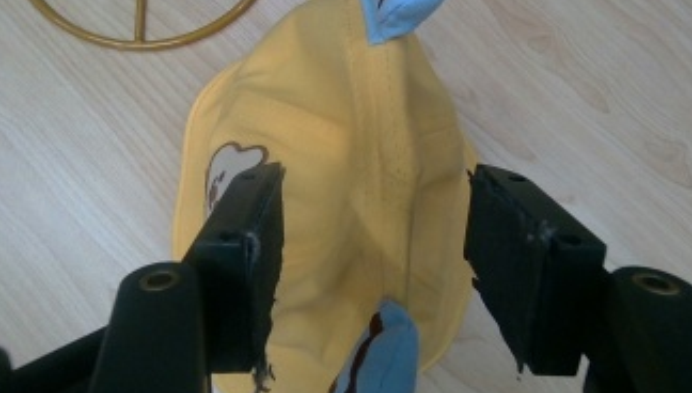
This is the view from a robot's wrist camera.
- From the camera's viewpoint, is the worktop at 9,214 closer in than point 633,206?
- Yep
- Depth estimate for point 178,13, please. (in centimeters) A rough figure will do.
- 27 centimeters
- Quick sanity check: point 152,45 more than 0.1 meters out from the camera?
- Yep
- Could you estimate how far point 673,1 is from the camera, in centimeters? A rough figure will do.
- 30 centimeters
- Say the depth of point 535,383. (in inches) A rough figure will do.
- 10 inches
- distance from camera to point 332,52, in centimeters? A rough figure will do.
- 15 centimeters
